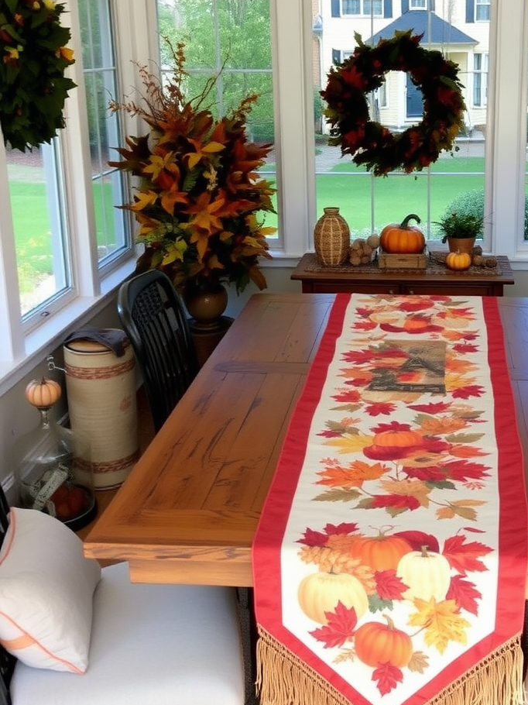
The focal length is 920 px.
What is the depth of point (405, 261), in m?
4.58
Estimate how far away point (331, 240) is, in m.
4.64
